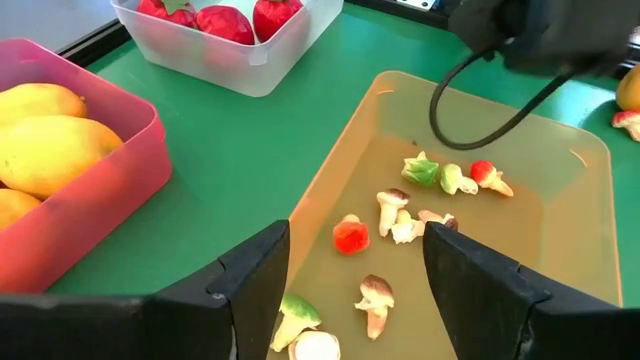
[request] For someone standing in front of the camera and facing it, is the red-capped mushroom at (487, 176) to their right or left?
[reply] Left
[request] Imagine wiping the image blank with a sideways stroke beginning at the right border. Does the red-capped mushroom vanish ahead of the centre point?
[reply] Yes
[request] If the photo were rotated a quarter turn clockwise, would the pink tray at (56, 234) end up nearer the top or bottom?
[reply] Top
